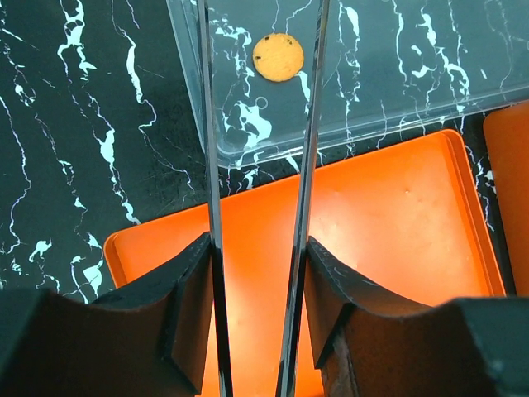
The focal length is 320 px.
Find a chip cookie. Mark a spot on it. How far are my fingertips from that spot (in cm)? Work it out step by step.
Where the fingertips would meet: pixel (261, 243), depth ≈ 14.9 cm
Chip cookie: pixel (278, 54), depth ≈ 27.2 cm
Forward = object depth - fingertip depth = 27.2 - 14.9 = 12.3 cm
Right of the fingertips ≈ 1.2 cm
Down from the fingertips ≈ -14.4 cm
Total distance = sqrt(forward^2 + right^2 + down^2) = sqrt(12.3^2 + 1.2^2 + (-14.4)^2) = 19.0 cm
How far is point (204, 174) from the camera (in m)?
0.28
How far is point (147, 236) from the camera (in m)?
0.27
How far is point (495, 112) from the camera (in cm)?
29.0
